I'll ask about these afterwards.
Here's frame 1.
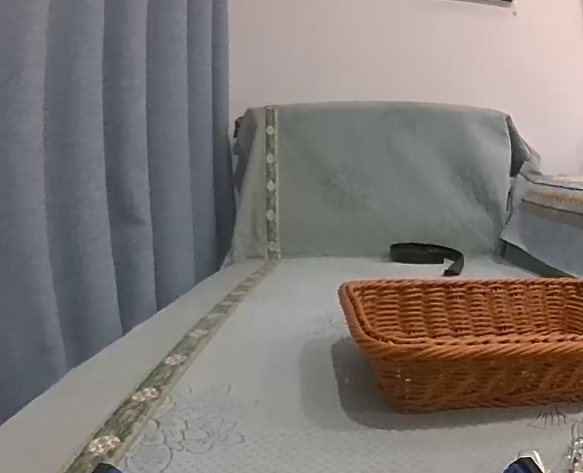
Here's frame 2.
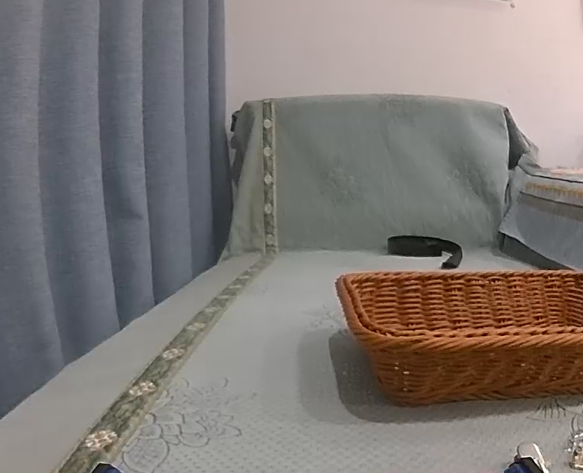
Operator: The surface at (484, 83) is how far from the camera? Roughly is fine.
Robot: About 141 centimetres
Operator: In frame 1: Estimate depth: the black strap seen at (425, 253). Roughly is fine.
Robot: About 114 centimetres
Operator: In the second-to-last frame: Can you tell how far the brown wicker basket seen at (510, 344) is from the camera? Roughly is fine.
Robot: About 28 centimetres
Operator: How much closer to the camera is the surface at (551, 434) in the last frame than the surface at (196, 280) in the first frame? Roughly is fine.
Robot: 90 centimetres
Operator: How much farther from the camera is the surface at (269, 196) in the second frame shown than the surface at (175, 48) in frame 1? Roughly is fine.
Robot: 36 centimetres
